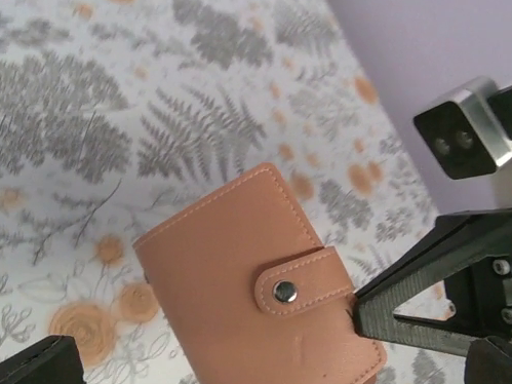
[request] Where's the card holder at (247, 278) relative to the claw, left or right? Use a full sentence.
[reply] Horizontally, the card holder at (247, 278) is offset from the gripper to the left.
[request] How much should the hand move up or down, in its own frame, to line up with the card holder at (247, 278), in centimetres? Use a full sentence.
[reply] In the gripper's own frame, the vertical correction needed to align with the card holder at (247, 278) is 3.7 cm down.
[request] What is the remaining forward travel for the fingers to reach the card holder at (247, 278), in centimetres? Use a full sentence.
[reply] To be level with the card holder at (247, 278), the gripper must still advance 8.3 cm.
